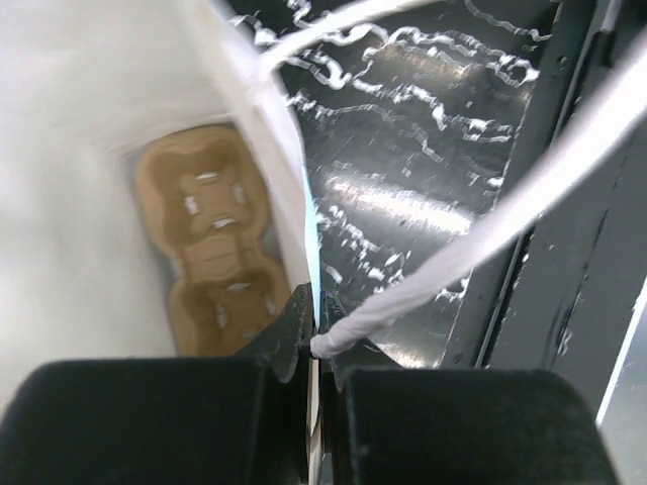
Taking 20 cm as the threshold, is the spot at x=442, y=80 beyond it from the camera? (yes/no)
Yes.
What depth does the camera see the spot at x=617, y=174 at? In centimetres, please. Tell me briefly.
37.3 cm or so.
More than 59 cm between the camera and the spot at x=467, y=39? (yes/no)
No.
